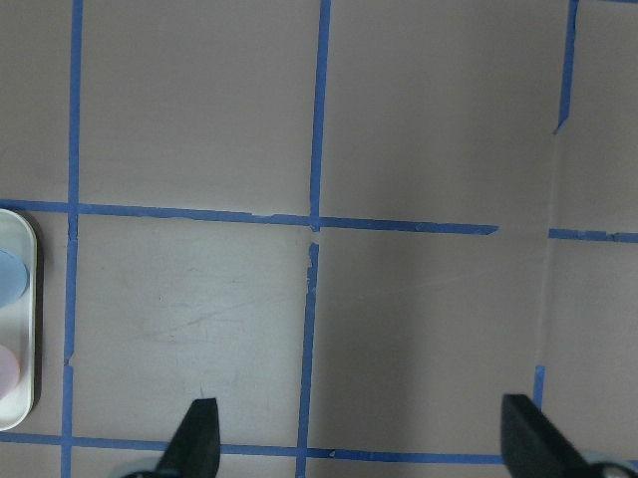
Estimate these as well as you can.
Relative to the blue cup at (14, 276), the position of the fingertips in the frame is lower.
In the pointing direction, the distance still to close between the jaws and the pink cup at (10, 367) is 11.0 inches.
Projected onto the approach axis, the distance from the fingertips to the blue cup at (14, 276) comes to 11.0 inches.
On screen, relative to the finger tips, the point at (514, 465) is lower.
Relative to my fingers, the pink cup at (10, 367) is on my left.
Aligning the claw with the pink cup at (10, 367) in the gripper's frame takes 12.6 inches left and 3.9 inches down.
